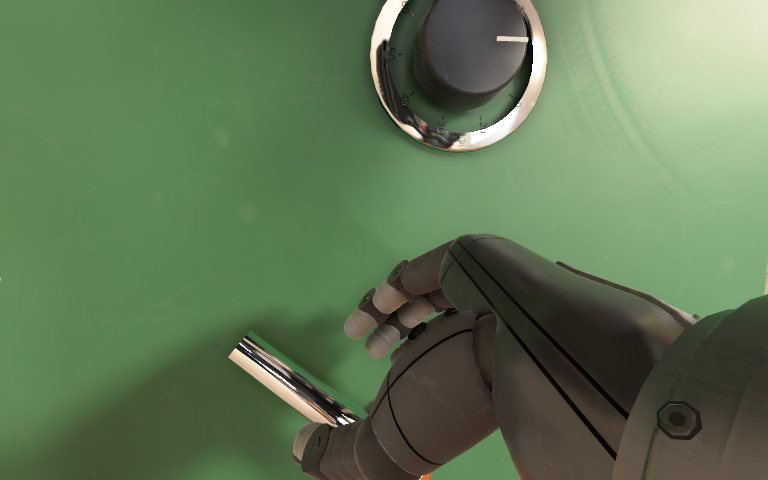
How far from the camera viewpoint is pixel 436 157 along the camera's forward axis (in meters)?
0.201

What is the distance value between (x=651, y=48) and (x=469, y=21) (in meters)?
0.121

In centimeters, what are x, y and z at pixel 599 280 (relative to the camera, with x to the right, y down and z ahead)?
(4.5, 0.9, 7.5)

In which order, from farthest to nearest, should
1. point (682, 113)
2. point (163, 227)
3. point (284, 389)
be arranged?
point (682, 113)
point (163, 227)
point (284, 389)

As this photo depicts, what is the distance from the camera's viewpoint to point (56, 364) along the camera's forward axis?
19.3cm

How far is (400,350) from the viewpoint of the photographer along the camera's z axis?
0.552 feet

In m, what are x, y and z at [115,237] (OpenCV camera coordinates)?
(-0.143, -0.001, 0.189)

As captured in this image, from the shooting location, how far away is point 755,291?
9.13 inches

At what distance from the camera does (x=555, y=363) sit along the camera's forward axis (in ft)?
0.186

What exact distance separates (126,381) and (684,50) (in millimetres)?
373

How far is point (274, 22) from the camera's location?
0.607ft

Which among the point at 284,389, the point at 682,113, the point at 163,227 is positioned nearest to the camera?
the point at 284,389

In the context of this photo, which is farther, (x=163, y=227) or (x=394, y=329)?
(x=163, y=227)

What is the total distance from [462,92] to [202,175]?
0.141 meters

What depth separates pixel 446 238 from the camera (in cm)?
20.7

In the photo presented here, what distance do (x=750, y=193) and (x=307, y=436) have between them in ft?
0.960

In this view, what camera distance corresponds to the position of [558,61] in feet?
0.663

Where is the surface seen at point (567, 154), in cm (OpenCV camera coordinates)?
(10.8, -5.0, 20.9)

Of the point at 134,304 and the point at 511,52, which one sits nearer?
the point at 511,52

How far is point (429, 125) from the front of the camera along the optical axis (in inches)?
7.60

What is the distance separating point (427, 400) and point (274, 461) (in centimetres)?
18.5

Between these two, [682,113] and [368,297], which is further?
[682,113]

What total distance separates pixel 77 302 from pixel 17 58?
125mm
